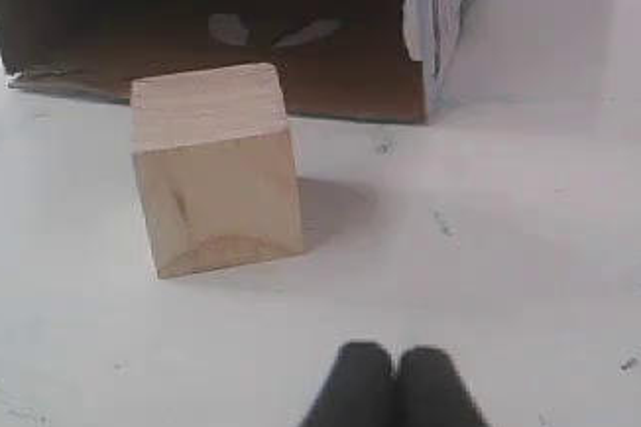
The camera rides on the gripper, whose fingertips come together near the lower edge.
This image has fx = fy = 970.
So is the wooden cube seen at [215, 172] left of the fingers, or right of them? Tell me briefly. Left for the wooden cube seen at [215, 172].
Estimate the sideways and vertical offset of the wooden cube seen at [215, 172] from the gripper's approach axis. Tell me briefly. You'd move 66 millimetres to the left and 62 millimetres down.
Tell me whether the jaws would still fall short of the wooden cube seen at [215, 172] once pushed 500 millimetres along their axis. no
